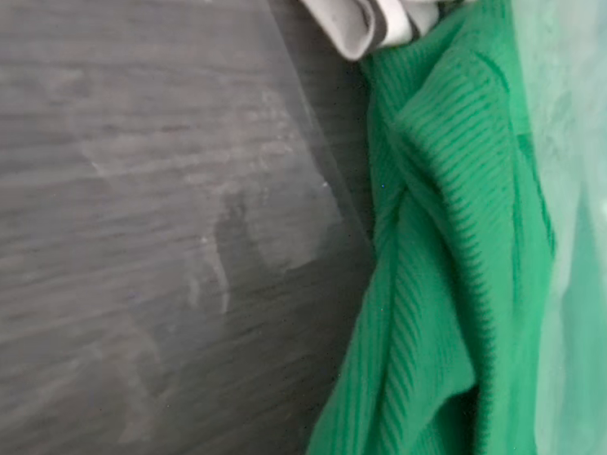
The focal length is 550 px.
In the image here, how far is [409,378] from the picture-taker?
0.310 feet

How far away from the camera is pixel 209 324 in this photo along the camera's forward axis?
10.3 centimetres

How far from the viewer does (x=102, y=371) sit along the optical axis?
88 mm

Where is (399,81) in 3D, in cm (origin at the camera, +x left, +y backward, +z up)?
(-2.1, -12.6, 2.9)

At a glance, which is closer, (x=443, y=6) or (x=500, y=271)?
(x=500, y=271)

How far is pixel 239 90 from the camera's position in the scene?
4.36 inches

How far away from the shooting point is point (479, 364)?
0.110m

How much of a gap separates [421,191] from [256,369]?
4.7 centimetres

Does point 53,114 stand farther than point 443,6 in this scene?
No

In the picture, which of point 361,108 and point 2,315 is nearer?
point 2,315

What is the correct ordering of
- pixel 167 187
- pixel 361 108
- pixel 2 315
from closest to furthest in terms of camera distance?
pixel 2 315, pixel 167 187, pixel 361 108

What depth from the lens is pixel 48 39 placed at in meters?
0.086

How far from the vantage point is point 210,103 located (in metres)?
0.106

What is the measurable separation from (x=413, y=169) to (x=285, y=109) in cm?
3.0

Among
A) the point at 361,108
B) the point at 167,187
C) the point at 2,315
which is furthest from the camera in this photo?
the point at 361,108

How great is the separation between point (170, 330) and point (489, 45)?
0.089 meters

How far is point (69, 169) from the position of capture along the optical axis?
8.7 cm

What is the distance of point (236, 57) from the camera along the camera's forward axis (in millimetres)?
111

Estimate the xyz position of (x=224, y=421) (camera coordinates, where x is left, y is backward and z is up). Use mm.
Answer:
(16, -104, -36)

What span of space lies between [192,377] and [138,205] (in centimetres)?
3.1

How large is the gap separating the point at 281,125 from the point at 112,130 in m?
0.038

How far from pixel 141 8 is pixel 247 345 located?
6.1cm

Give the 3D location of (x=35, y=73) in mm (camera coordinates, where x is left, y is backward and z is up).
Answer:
(40, -84, 21)
